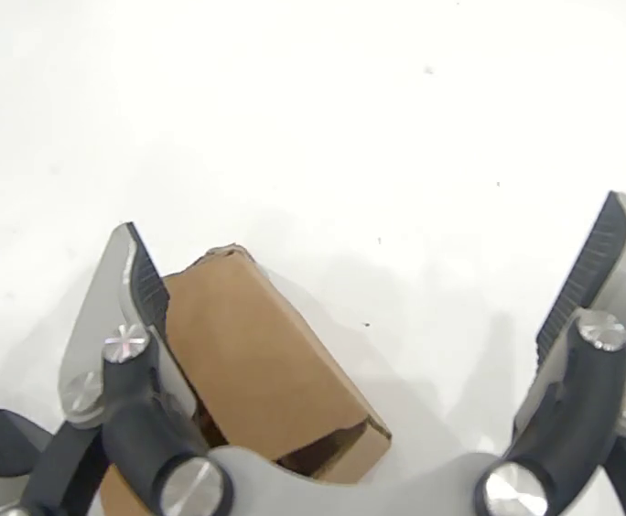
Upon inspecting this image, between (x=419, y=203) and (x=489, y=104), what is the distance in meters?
0.09

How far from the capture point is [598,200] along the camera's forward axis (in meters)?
0.23

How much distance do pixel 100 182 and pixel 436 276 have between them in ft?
0.77

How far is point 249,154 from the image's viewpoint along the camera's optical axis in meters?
0.29

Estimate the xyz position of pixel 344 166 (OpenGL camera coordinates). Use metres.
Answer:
(0.022, 0.057, -0.273)

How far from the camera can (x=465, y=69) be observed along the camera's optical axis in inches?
11.38

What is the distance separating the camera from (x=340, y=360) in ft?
0.73

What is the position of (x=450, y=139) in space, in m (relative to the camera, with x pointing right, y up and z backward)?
(0.089, 0.074, -0.266)

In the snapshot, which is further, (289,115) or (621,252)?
(289,115)

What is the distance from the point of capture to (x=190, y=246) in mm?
270

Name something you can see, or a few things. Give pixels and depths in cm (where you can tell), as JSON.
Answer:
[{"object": "table", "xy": [390, 57], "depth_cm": 30.9}, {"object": "carton", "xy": [260, 356]}]

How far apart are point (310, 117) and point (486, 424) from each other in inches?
8.30

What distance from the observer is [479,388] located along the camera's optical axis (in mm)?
204

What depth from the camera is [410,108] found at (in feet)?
0.93

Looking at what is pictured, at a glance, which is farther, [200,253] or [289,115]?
[289,115]

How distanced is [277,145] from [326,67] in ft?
0.26

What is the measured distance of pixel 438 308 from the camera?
223 millimetres

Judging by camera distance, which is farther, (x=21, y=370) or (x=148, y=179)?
(x=148, y=179)
